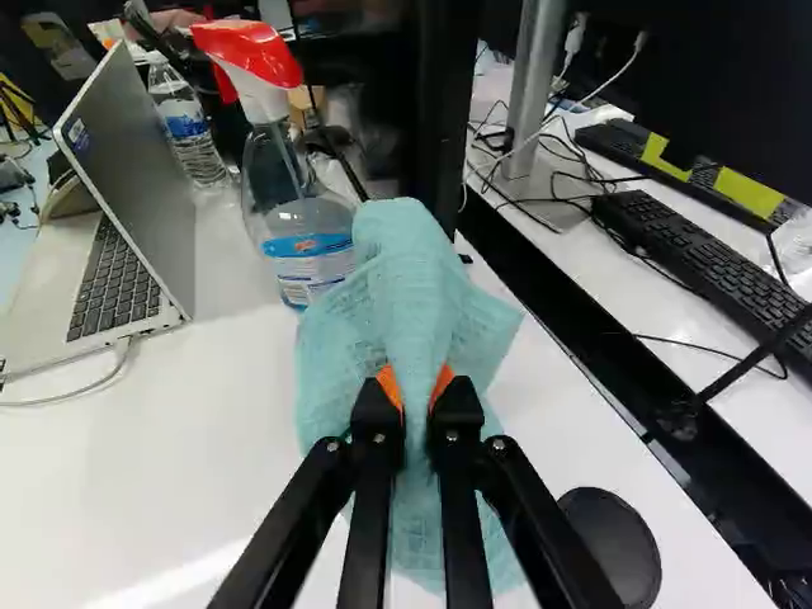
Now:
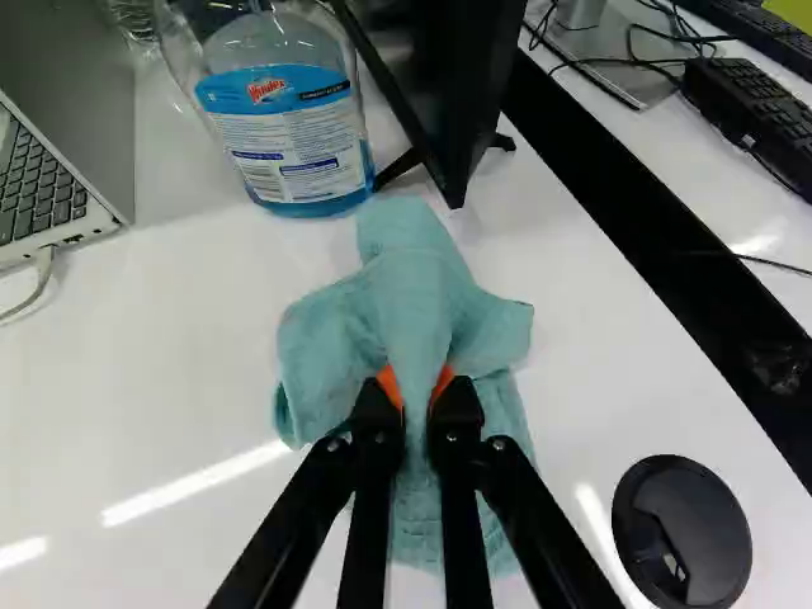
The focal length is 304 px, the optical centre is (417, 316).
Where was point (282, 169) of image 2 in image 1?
[309, 285]
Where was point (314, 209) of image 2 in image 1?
hidden
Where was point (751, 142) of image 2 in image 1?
[642, 252]
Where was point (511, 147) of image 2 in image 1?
[469, 261]
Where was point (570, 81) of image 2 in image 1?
[510, 214]
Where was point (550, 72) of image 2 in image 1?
[496, 208]
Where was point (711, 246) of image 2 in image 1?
[614, 329]
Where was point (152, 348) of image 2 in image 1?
[202, 413]
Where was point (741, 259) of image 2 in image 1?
[637, 337]
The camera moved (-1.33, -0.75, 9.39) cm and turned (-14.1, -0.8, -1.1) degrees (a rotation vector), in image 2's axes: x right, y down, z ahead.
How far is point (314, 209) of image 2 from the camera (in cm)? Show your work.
In image 1: hidden, so can't triangulate
Depth ≈ 26.5 cm
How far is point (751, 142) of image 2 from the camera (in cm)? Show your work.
In image 1: (642, 252)
Lens distortion: too large to triangulate
Depth ≈ 30.2 cm
